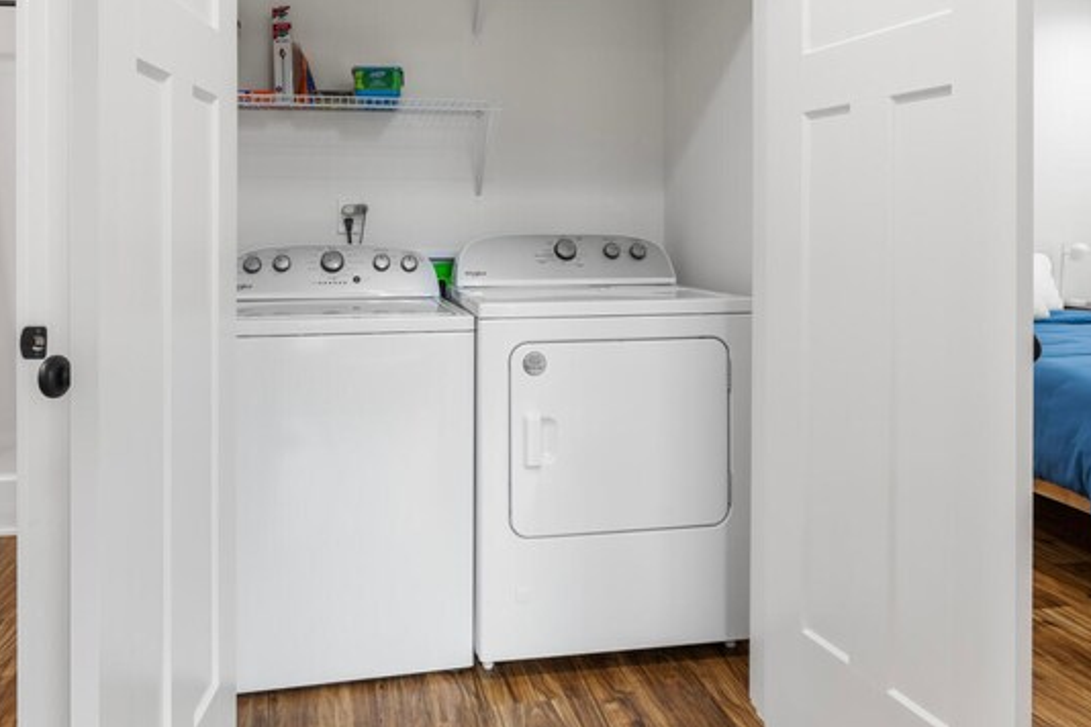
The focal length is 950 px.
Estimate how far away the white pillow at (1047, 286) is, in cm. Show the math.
Opposite edges: (1040, 252), (1040, 320)
True size: about 30.6 cm
Size in the image = 320 - 252 = 68 px
Distance = focal length * true size / size in the image = 950 * 30.6 / 68 = 427.5 cm
